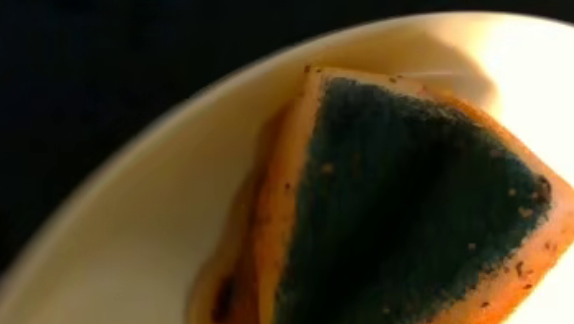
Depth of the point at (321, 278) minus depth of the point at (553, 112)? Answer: -1.3 inches
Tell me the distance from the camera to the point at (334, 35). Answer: 3.9 inches
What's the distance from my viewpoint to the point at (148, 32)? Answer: 3.7 inches
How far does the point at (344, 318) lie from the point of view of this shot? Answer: 3.2 inches
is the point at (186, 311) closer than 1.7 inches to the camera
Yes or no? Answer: no
